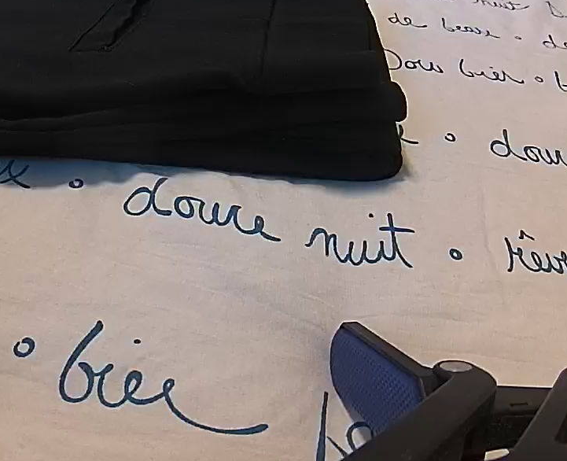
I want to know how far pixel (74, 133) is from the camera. 183 mm.
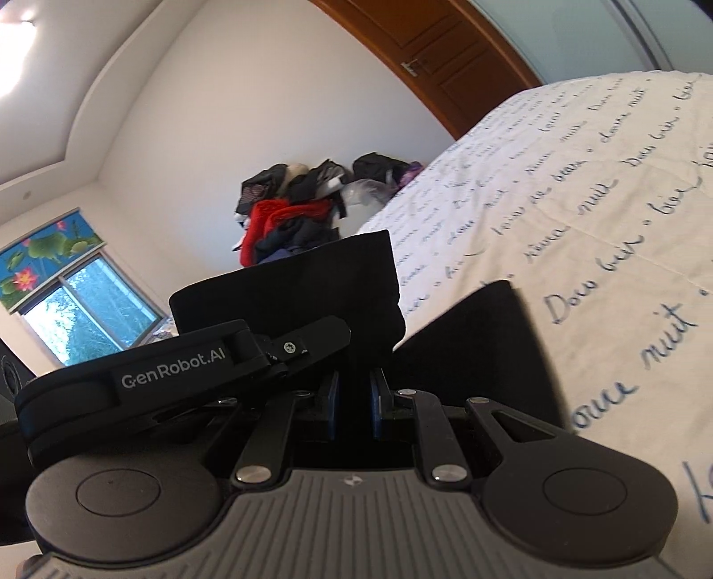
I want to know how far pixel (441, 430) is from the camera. 73 mm.
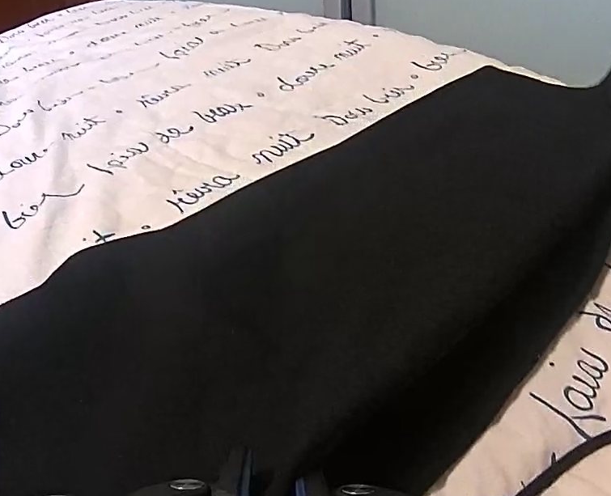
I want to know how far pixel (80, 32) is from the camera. 586 mm.
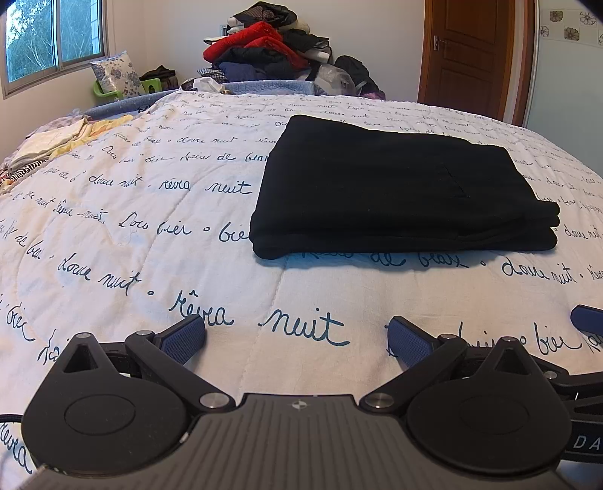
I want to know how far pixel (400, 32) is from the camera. 1716 mm.
